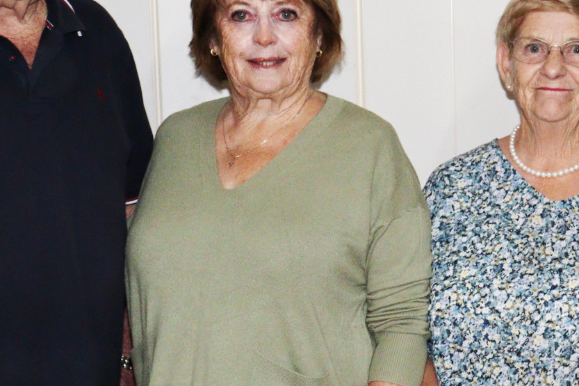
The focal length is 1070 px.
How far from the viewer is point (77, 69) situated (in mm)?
1996

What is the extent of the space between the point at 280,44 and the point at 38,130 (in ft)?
1.43

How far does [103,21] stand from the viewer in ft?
7.03

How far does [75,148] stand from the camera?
1.92m

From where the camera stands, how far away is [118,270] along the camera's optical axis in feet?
6.37

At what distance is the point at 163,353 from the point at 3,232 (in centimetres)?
33

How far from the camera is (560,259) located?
70.5 inches

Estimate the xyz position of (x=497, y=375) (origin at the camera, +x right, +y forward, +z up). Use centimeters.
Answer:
(36, 180, -32)

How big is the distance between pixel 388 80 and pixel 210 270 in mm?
801

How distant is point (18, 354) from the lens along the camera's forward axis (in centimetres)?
186

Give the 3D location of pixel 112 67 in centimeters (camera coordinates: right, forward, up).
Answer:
(-33, 209, 24)

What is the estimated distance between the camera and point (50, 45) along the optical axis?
1968 millimetres

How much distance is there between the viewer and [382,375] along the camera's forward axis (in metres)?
1.75

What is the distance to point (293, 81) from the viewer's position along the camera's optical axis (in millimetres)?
1871

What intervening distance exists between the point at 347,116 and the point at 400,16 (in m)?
0.58

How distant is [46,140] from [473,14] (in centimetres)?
99

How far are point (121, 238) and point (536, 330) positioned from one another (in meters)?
0.76

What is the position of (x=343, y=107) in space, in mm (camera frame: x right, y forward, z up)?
(97, 1894, 151)
